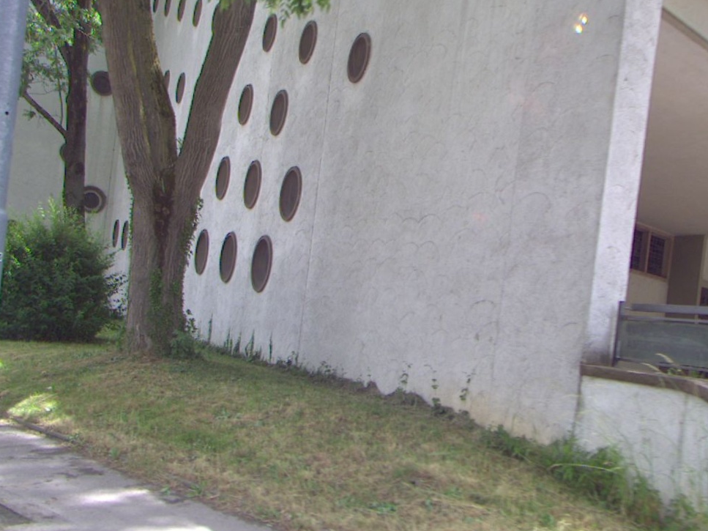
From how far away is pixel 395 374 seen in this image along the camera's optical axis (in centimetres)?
848

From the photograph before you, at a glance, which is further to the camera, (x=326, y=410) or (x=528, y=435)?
(x=326, y=410)

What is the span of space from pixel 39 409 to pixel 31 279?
5.38 meters

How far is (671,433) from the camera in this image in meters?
4.76

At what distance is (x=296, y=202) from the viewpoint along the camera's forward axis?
39.0 ft

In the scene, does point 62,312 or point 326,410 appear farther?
point 62,312

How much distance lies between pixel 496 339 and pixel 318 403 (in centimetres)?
191

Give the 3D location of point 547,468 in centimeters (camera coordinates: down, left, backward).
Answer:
(155, -154, -553)

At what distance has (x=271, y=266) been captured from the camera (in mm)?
12623

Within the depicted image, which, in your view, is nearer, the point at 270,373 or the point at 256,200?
the point at 270,373

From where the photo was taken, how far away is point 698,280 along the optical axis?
16.3 meters

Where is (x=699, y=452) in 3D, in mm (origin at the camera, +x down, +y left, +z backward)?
(1195, -2310, -4547)

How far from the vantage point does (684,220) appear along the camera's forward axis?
15052 millimetres

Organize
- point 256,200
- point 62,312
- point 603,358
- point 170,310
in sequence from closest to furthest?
point 603,358 → point 170,310 → point 62,312 → point 256,200

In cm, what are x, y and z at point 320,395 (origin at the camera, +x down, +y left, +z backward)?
(136, 36, -776)

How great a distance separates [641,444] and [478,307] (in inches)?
99.7

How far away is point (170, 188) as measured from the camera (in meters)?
9.54

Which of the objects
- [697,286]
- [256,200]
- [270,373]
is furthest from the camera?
[697,286]

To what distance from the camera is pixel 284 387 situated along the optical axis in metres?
8.19

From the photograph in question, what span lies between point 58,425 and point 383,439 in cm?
306

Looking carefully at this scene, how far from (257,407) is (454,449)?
2.09 metres

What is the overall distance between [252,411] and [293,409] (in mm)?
400

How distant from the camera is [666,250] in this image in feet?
55.5
